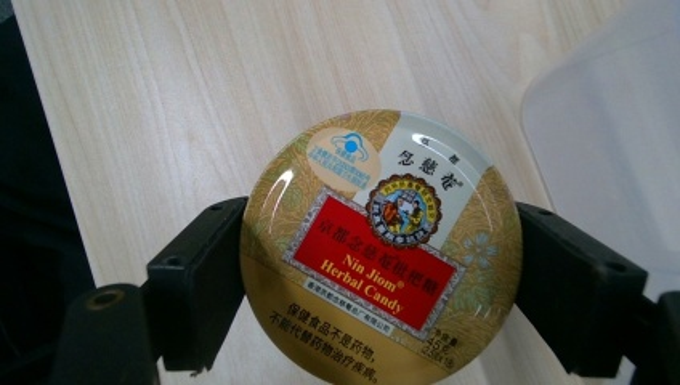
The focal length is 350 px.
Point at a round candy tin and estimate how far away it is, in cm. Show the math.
Location: (380, 236)
Endpoints: (241, 247), (520, 247)
Size in the image = 520 - 241 = 279 px
Real size ≈ 5.9 cm
Depth = focal length · real size / size in the image = 350 · 5.9 / 279 = 7.4 cm
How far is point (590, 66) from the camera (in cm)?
17.9
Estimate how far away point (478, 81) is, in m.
0.180
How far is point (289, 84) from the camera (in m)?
0.181
